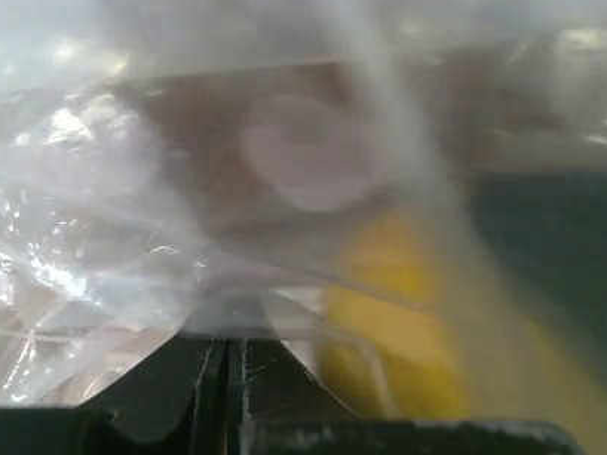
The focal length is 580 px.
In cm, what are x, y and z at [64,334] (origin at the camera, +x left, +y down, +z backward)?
(5.2, 2.3, -12.4)

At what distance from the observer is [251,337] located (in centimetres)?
10.7

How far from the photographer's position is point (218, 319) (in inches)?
4.46

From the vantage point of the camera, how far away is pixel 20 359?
0.128 m

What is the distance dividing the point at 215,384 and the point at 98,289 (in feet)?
0.151

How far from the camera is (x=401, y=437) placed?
34 mm

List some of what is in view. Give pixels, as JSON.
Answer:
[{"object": "clear crinkly plastic zip-top bag", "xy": [64, 122]}]

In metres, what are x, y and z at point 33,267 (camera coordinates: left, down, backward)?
(0.058, 0.009, -0.120)

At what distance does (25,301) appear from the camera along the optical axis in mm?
124

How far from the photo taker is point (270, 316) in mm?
116

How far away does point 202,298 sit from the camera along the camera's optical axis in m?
0.118

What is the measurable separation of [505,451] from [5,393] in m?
0.125

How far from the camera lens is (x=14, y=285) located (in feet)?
0.403
